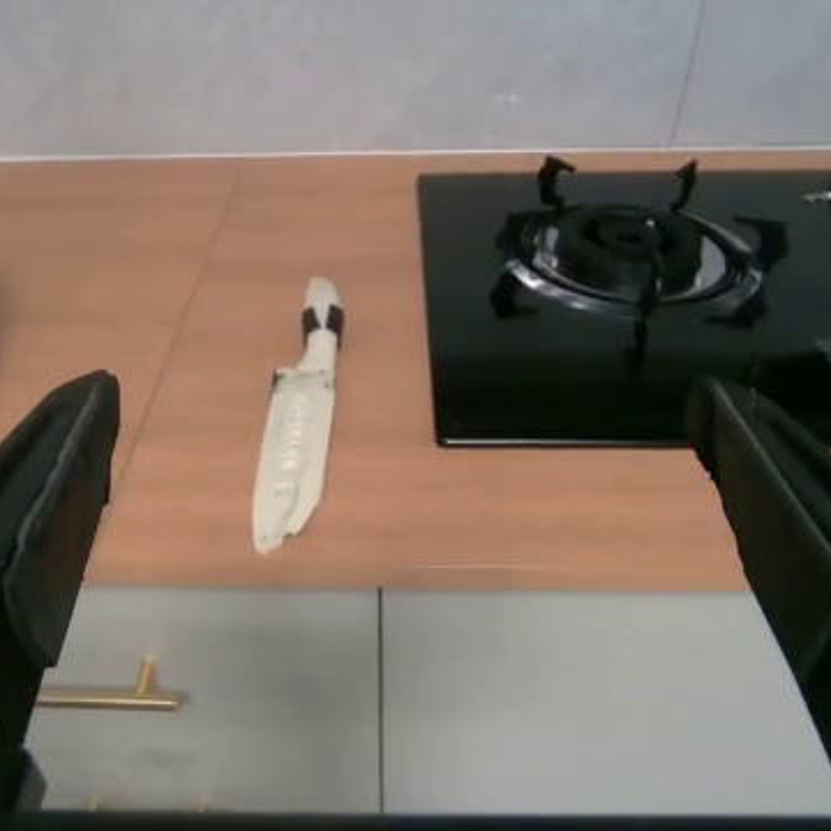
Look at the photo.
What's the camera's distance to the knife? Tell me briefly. 48.6cm, roughly.
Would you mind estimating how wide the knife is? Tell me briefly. Probably around 4.4cm.
